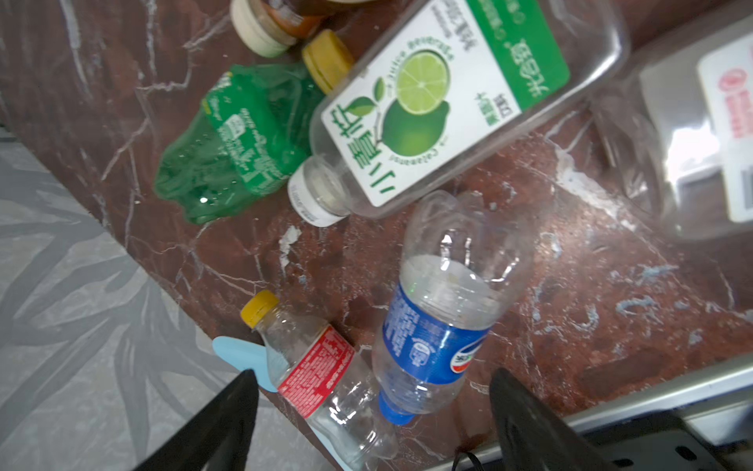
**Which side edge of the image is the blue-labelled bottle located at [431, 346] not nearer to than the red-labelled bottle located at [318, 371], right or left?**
Left

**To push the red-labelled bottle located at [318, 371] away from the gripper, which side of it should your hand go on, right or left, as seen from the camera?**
Right

